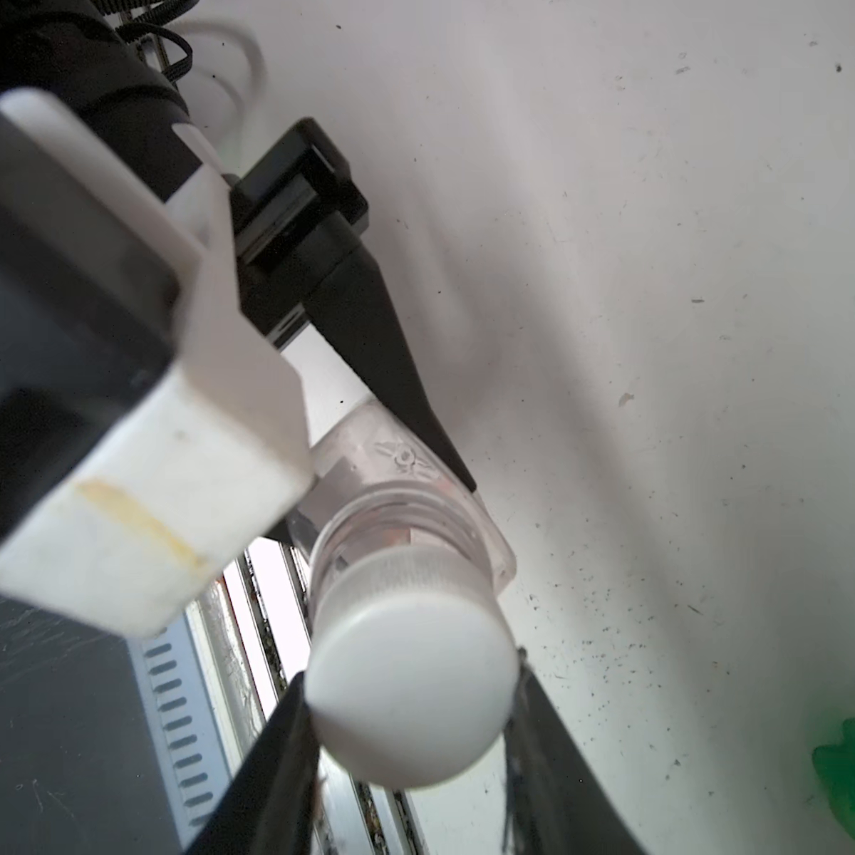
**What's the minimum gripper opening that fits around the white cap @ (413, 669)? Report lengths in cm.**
3.6

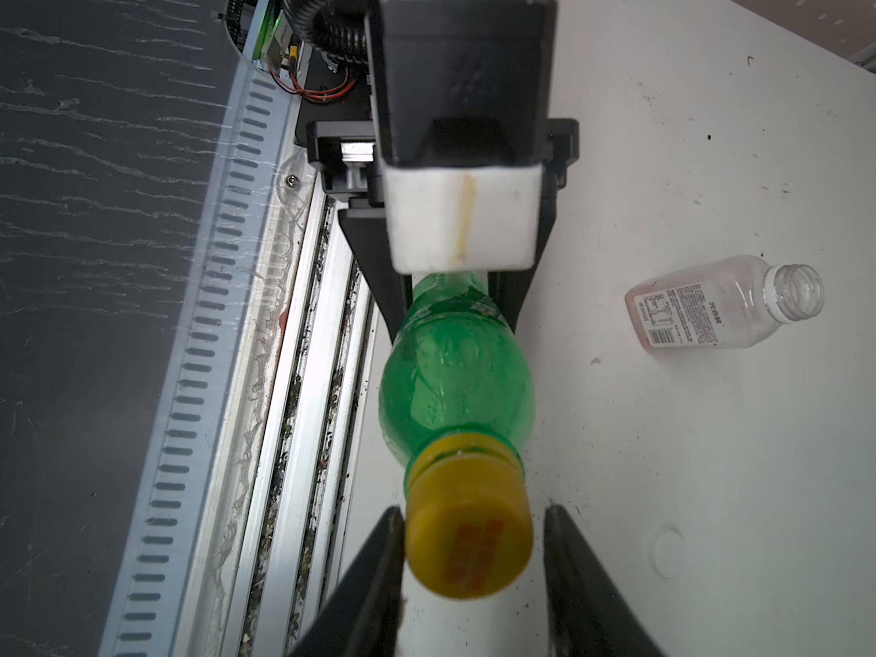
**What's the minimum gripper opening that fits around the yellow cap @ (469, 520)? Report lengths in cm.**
2.7

